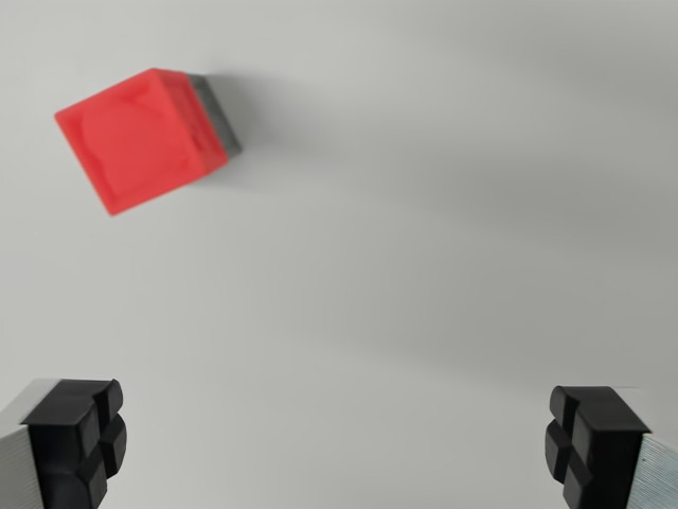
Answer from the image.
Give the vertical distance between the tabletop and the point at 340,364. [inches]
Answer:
0.0
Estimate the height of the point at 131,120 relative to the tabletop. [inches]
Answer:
4.1
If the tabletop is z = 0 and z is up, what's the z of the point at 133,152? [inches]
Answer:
4.1
